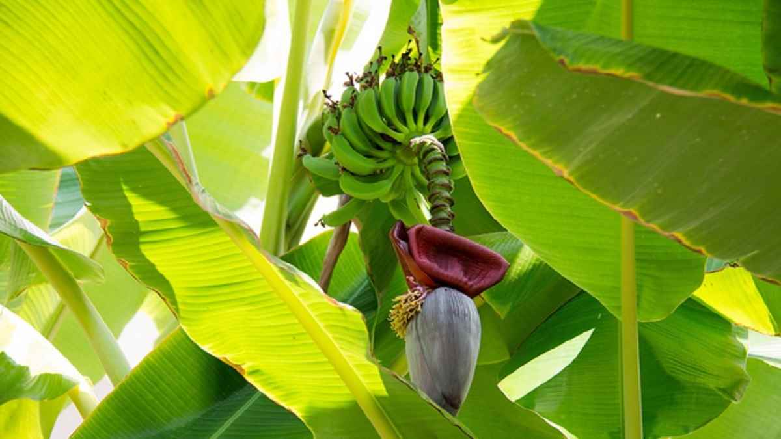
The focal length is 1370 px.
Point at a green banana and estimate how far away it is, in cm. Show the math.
Pixel: (356, 158)
Edge pixels: (331, 146), (383, 169)
Apparent size = √((383 - 331)² + (169 - 146)²) = 57 px
True size ≈ 9.7 cm
Distance = focal length · true size / apparent size = 1370 · 9.7 / 57 = 233.1 cm
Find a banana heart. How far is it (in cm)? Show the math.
Pixel: (441, 307)
Edge pixels: (440, 229), (442, 408)
Apparent size = √((442 - 440)² + (408 - 229)²) = 179 px
True size ≈ 24.7 cm
Distance = focal length · true size / apparent size = 1370 · 24.7 / 179 = 189.0 cm
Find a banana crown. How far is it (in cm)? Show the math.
Pixel: (389, 137)
Edge pixels: (348, 220), (405, 51)
Apparent size = √((405 - 348)² + (220 - 51)²) = 178 px
True size ≈ 31.0 cm
Distance = focal length · true size / apparent size = 1370 · 31.0 / 178 = 238.6 cm
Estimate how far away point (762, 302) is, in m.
2.499
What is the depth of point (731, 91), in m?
1.637
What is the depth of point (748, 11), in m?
2.011
